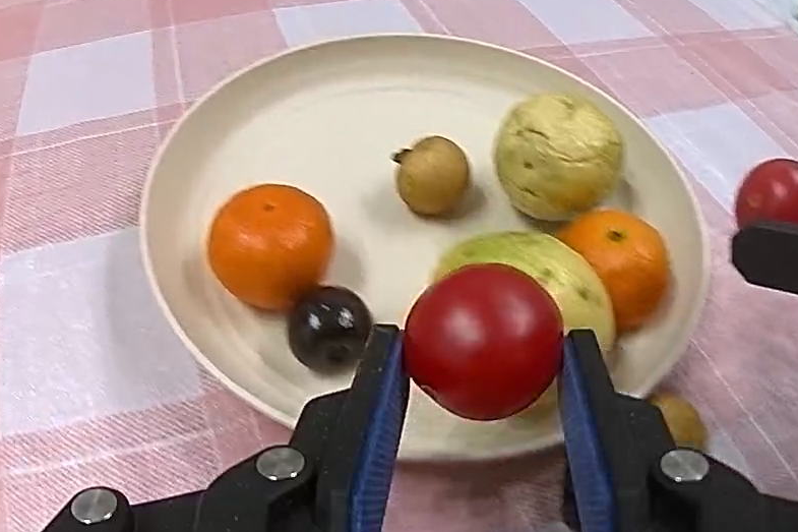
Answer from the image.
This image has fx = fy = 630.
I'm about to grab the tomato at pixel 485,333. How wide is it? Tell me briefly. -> The tomato at pixel 485,333 is approximately 3.0cm in width.
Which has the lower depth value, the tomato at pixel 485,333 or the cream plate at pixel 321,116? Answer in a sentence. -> Of the tomato at pixel 485,333 and the cream plate at pixel 321,116, the camera is closer to the tomato.
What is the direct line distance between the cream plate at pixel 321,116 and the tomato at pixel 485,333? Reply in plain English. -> Straight-line distance, the cream plate at pixel 321,116 to the tomato at pixel 485,333: 17.1cm.
